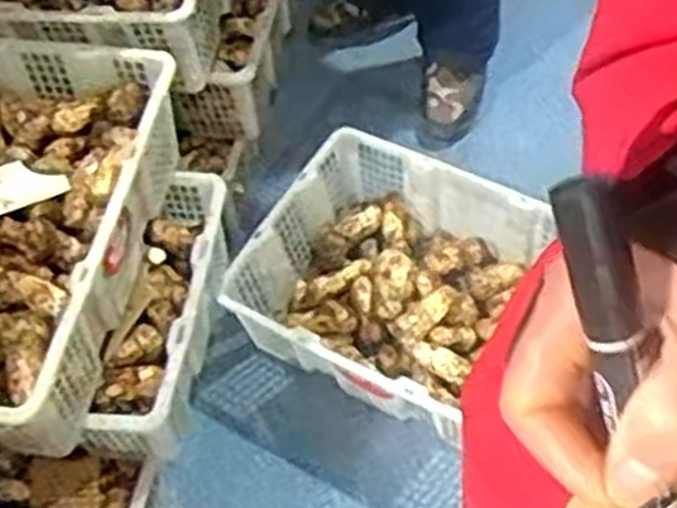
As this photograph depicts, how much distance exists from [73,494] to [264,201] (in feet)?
1.660

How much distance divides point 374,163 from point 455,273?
0.672 feet

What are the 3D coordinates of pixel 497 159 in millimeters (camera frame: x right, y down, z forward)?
(267, -159, 1595)

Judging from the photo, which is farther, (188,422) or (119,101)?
(188,422)

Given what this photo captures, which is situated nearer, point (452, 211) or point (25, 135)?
point (25, 135)

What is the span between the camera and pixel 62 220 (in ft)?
3.590

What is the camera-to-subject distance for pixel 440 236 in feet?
4.690

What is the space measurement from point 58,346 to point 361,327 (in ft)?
1.718

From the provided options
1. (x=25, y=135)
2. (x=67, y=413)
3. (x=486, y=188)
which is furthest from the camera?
(x=486, y=188)

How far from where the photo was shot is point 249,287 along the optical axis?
1.451 m

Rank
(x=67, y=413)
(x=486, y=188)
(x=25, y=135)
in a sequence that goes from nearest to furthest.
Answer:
1. (x=67, y=413)
2. (x=25, y=135)
3. (x=486, y=188)

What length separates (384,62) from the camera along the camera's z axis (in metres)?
1.659

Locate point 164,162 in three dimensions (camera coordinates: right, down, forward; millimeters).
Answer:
(-205, -111, 1168)

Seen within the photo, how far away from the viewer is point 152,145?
1.101 metres

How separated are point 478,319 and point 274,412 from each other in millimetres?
313

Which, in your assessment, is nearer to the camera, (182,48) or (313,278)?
(182,48)

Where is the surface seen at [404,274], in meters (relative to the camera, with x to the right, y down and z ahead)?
(0.096, 0.028, 1.370)

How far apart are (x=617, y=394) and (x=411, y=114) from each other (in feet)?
4.366

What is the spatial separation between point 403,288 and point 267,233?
20.7cm

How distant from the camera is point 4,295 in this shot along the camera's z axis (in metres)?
1.032

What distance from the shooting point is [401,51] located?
65.34 inches

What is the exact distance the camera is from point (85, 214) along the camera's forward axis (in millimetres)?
1098

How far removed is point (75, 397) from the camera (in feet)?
3.428
